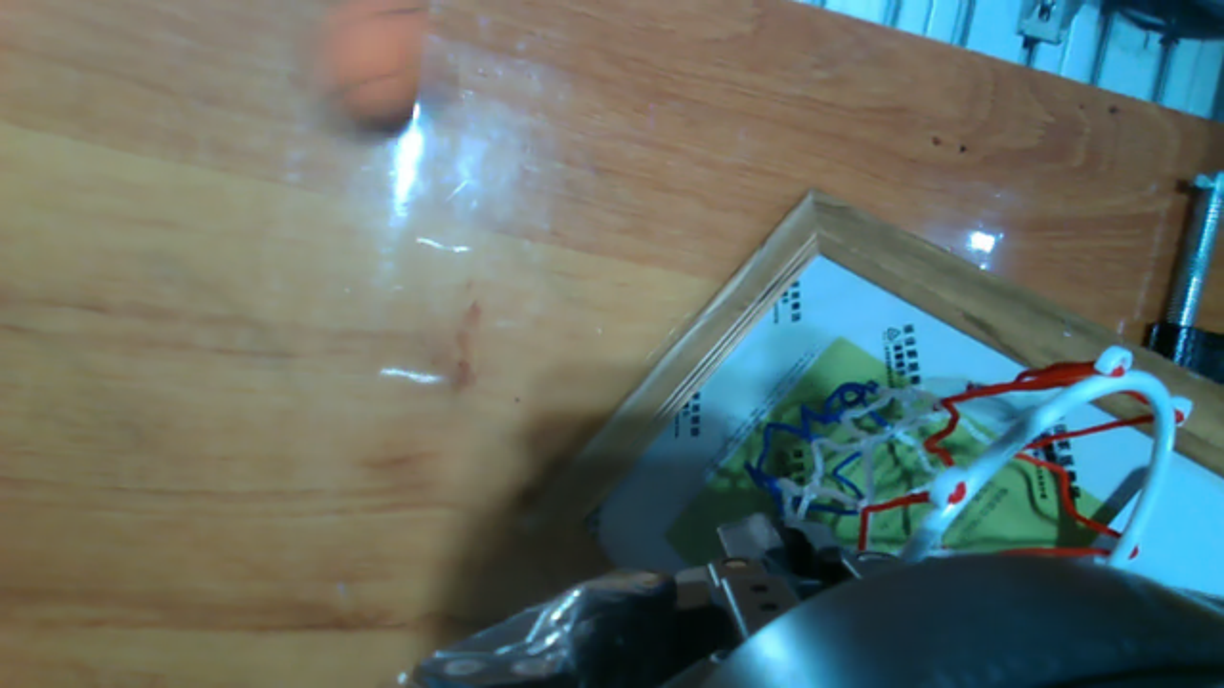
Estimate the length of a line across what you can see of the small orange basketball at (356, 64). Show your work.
True size: about 5.1 cm
Endpoints: (320, 64), (419, 64)
Size in the image = 419 - 320 = 99 px
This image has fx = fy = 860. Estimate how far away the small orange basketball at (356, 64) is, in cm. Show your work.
Depth = focal length * true size / size in the image = 860 * 5.1 / 99 = 44.3 cm
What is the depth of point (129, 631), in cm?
46.5
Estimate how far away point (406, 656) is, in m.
0.491
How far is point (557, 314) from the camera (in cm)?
48.7
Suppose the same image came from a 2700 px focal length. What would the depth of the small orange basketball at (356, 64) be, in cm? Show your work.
Depth = focal length * true size / size in the image = 2700 * 5.1 / 99 = 139.1 cm
